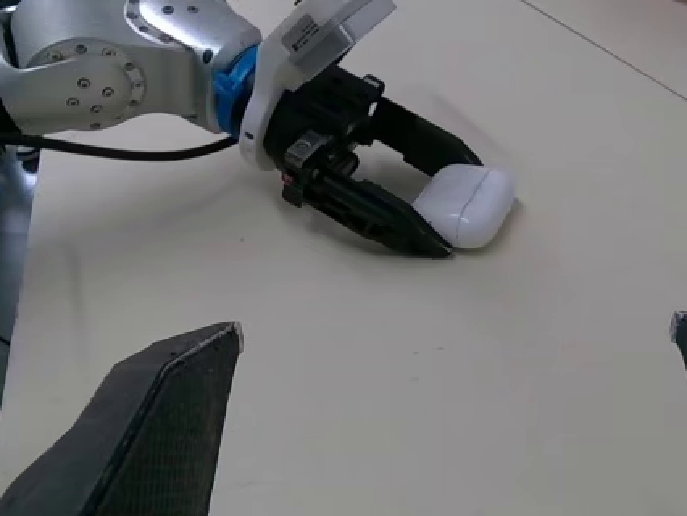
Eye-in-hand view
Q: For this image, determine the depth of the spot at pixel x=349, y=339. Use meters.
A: 0.275 m from the camera.
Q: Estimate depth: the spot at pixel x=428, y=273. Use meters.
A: It's about 0.296 m away.
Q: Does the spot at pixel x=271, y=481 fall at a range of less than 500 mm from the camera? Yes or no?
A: yes
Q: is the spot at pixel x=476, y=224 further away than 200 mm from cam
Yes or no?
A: yes
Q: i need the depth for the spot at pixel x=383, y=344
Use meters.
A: It's roughly 0.268 m from the lens.
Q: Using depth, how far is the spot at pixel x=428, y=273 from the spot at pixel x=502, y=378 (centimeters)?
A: Around 7.1 cm, point to point.
